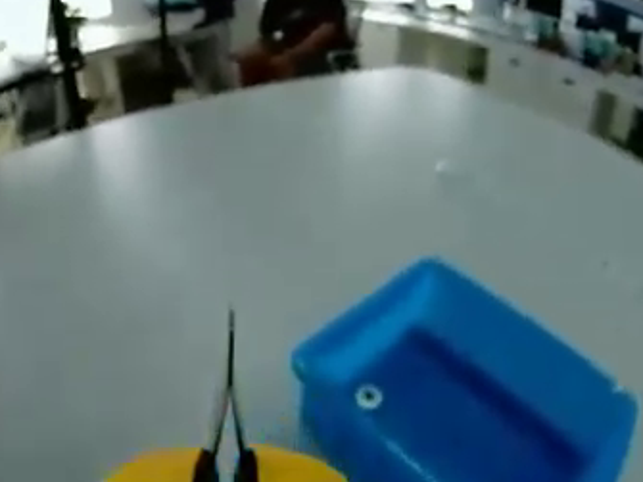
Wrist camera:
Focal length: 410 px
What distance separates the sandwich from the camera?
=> Not found.
